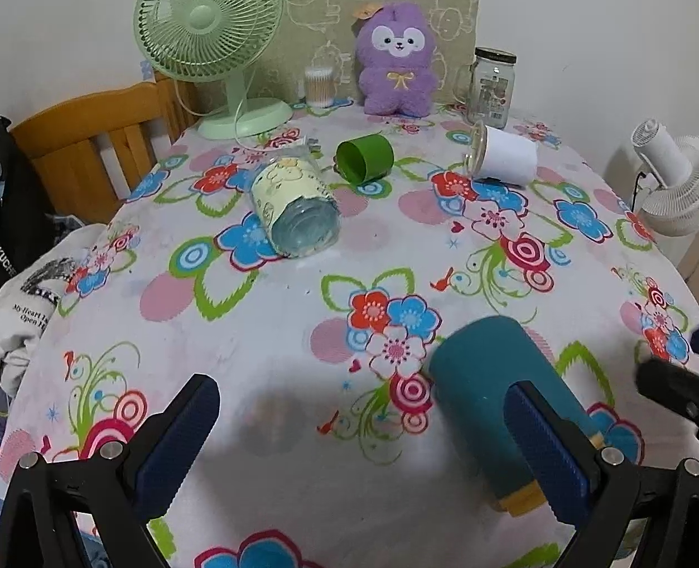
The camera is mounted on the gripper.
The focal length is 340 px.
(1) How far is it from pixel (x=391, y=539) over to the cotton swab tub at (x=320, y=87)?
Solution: 25.6 in
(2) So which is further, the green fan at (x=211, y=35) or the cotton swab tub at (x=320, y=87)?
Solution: The cotton swab tub
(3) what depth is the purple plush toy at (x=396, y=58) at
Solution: 18.7 in
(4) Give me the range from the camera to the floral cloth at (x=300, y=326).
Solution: 9.8 in
